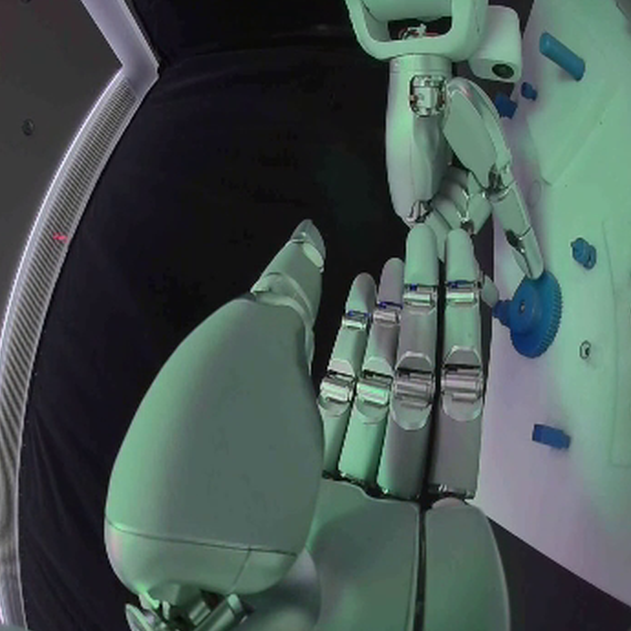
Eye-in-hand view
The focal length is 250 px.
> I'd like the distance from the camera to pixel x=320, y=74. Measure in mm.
approx. 853 mm
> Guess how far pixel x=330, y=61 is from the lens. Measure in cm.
approx. 86.8 cm
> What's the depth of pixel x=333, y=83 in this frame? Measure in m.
approx. 0.826 m
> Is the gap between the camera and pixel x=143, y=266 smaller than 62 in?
yep
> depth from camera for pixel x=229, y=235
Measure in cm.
approx. 70.4 cm
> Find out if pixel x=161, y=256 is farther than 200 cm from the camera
nope
